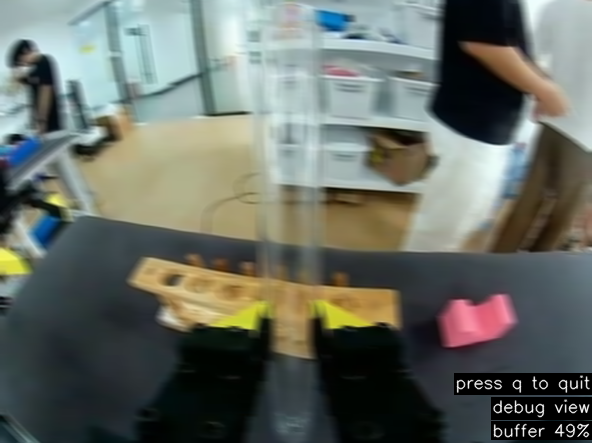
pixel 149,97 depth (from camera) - 3667 mm
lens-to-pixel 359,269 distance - 322 mm
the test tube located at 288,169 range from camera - 86 mm
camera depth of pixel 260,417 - 187 mm
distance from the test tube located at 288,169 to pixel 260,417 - 227 mm
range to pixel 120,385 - 193 mm
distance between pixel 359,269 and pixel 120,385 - 329 mm
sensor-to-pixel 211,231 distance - 1517 mm
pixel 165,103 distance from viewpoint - 3663 mm
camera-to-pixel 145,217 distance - 1638 mm
